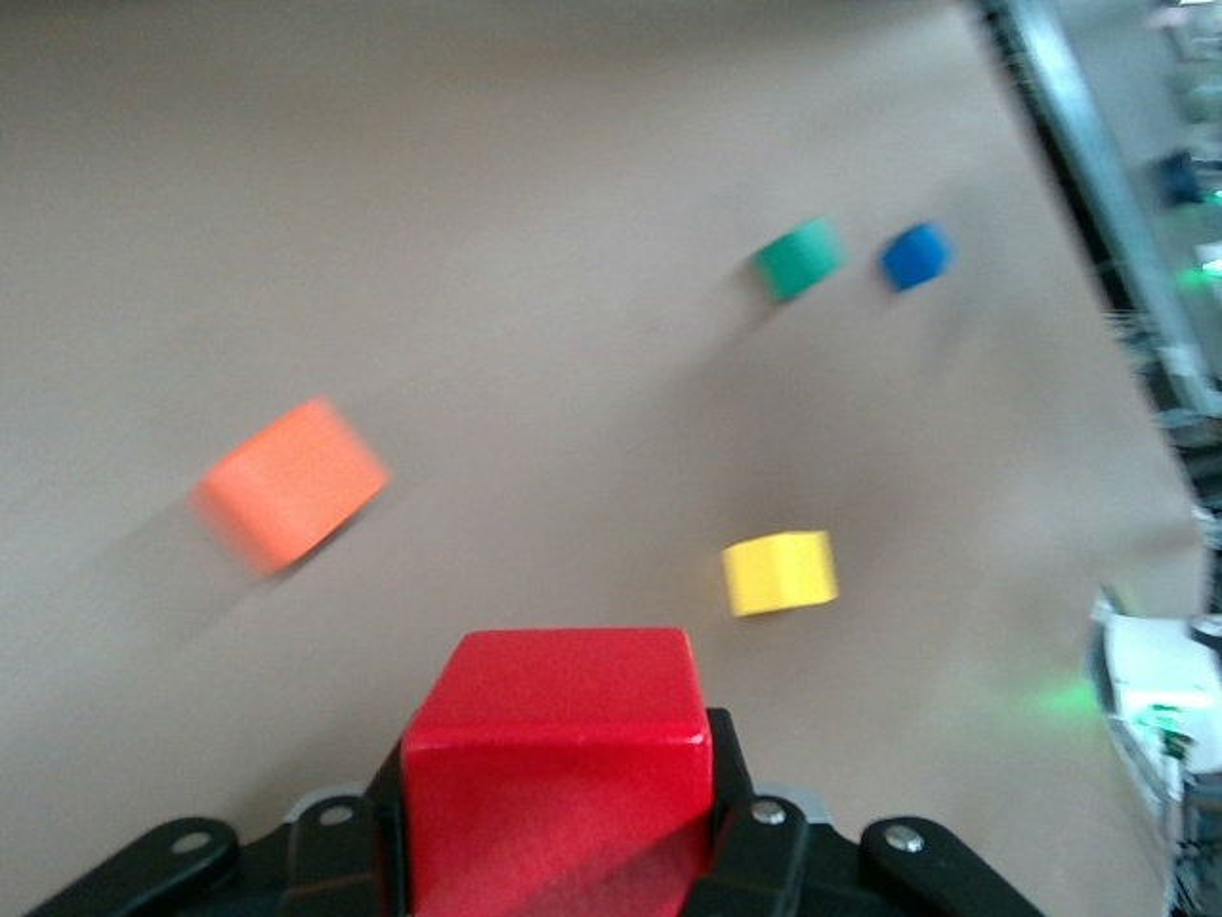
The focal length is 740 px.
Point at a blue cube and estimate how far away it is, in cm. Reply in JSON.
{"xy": [919, 253], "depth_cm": 78.8}
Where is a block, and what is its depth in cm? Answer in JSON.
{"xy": [558, 746], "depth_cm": 11.0}
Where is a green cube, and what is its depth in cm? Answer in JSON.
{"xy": [804, 256], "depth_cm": 62.8}
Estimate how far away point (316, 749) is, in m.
0.33
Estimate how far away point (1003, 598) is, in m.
0.80
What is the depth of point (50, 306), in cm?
31.7
